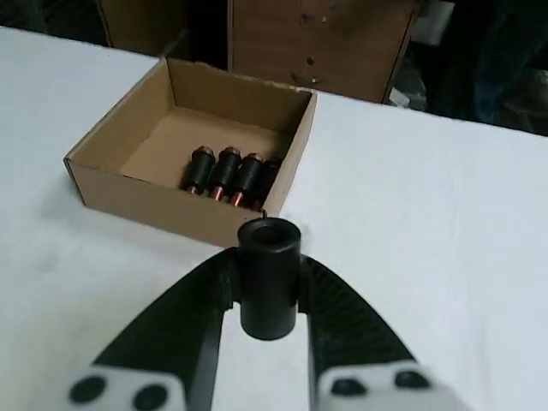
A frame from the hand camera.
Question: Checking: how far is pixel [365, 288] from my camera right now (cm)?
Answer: It's about 29.2 cm away.

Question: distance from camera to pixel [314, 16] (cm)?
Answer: 122.0 cm, roughly.

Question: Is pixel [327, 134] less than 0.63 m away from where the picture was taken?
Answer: yes

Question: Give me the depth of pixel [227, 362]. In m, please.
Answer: Somewhere near 0.250 m.

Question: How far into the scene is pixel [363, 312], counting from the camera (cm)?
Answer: 10.4 cm, roughly.

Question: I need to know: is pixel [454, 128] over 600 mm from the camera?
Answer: no

